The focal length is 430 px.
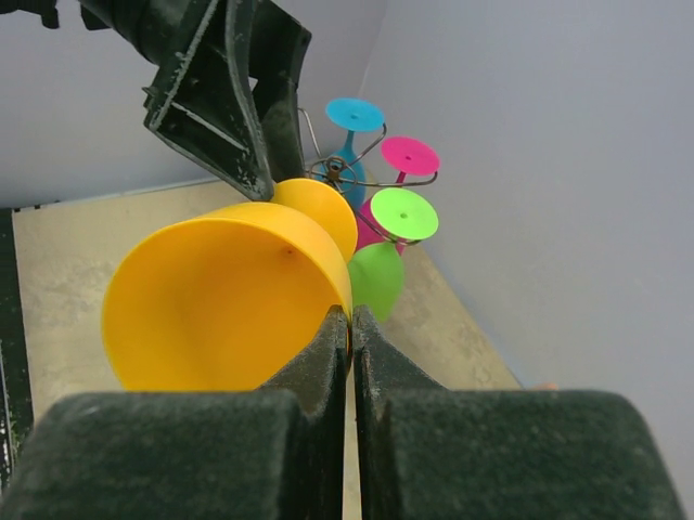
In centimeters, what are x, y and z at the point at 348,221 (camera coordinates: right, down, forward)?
(-0.4, -3.0, 29.3)

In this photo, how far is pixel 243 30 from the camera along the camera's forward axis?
235mm

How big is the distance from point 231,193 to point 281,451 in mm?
889

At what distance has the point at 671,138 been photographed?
1.607 ft

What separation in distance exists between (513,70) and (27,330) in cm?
81.6

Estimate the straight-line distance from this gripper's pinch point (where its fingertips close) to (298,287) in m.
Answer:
0.05

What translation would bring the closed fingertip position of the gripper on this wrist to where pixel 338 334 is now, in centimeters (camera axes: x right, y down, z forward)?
(-0.3, 0.2, -3.6)

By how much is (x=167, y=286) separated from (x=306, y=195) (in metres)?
0.14

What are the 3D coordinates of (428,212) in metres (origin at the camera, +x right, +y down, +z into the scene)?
(0.082, -0.058, 0.467)

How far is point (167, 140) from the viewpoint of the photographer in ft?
0.84

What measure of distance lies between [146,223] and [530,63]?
0.69m

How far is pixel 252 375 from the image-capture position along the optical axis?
184mm

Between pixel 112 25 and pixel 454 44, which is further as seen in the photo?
pixel 454 44

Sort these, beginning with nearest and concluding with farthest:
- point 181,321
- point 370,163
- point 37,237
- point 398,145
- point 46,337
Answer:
point 181,321
point 398,145
point 46,337
point 37,237
point 370,163

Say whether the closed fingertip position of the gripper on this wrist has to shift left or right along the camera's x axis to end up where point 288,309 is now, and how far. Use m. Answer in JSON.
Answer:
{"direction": "left", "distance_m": 0.028}

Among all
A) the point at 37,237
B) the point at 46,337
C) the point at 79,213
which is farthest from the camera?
the point at 79,213

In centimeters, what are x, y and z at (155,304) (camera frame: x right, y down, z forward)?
(-7.4, 1.5, 15.8)

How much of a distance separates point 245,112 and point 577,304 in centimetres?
58.3

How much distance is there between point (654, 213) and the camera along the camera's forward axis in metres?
0.52

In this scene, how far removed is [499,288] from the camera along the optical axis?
0.77 metres

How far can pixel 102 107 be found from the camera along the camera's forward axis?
2.336 ft

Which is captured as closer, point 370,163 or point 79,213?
point 79,213

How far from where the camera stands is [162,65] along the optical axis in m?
0.25

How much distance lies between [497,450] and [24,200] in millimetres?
971

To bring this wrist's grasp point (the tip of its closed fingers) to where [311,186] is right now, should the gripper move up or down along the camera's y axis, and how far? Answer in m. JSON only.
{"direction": "up", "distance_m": 0.068}

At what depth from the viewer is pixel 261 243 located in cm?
18.4

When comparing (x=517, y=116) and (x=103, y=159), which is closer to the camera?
(x=517, y=116)
